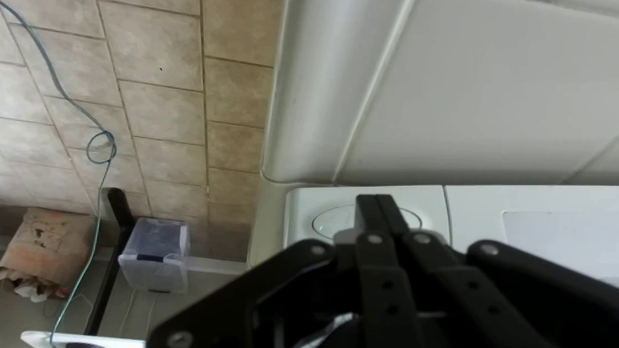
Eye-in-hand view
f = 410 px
Where in the image can you see the oval door button? (332, 221)
closer one? the spot at (572, 201) / the spot at (234, 99) the spot at (572, 201)
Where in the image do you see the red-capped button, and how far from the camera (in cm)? I can't spot any red-capped button.
